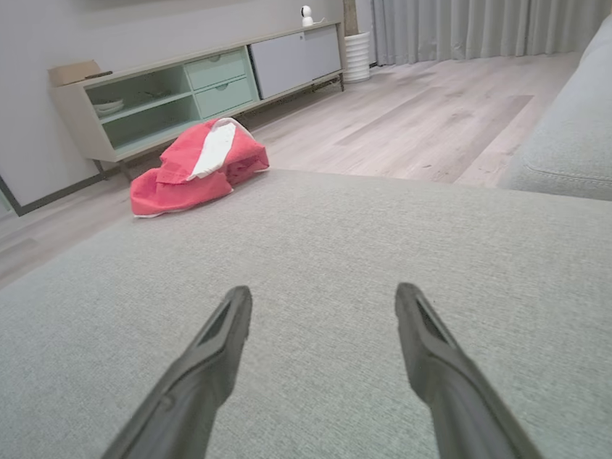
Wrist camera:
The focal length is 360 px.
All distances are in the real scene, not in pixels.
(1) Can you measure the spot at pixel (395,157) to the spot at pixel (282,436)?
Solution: Approx. 1.49 metres.
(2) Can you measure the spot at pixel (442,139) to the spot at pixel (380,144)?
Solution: Approx. 0.28 metres.
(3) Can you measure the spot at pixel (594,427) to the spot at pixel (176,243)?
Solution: Approx. 0.37 metres.
